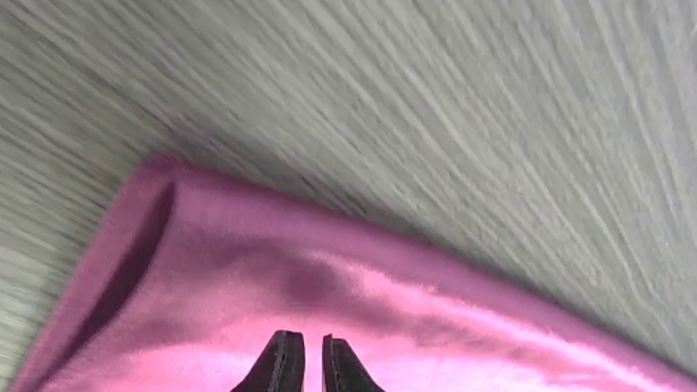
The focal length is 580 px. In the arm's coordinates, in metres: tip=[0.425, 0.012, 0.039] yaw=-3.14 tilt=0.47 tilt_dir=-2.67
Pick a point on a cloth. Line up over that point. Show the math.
Cloth: pixel (200, 262)
Going straight down, the gripper lands at: (278, 292)
Offset right in the image: about -0.021 m
Offset up in the image: about 0.017 m
Image right, in the arm's axes = (cos(yaw), sin(yaw)) = (cos(-3.14), sin(-3.14)) = (-1.000, -0.002)
Image up, in the arm's axes = (-sin(yaw), cos(yaw)) = (0.002, -1.000)
Move = offset right * image right + offset up * image up = -0.021 * (-1.000, -0.002) + 0.017 * (0.002, -1.000) = (0.021, -0.017) m
Target = tip + move = (0.425, 0.012) + (0.021, -0.017) = (0.446, -0.005) m
Length of the move = sqrt(0.021^2 + (-0.017)^2) = 0.027 m
Lined up before moving (within 0.02 m)? 0.027 >= 0.02, so no
